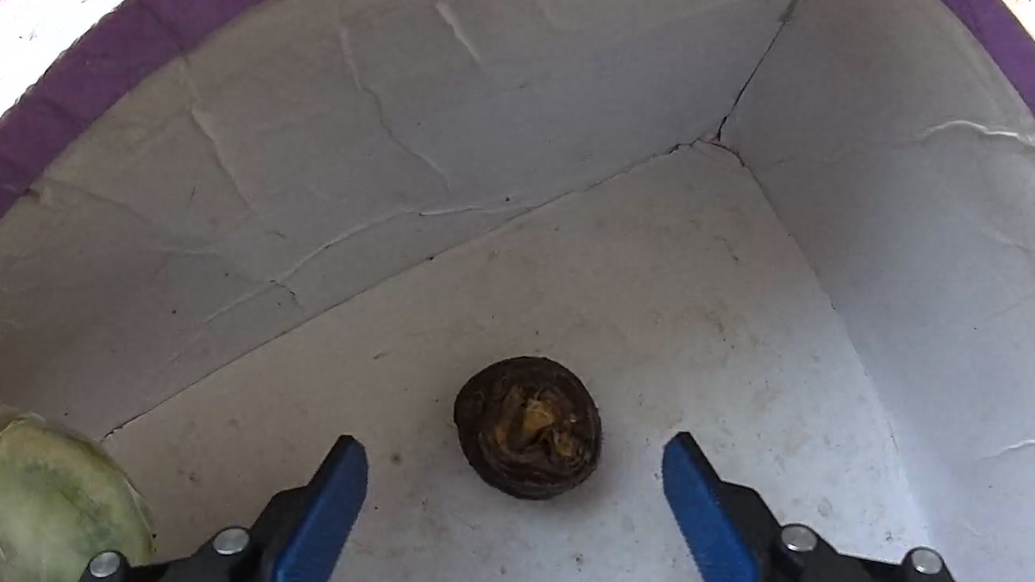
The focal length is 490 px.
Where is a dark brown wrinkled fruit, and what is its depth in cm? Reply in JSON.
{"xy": [528, 447], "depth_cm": 11.6}
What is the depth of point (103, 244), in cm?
6.2
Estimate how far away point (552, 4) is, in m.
0.069
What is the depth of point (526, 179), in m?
0.122
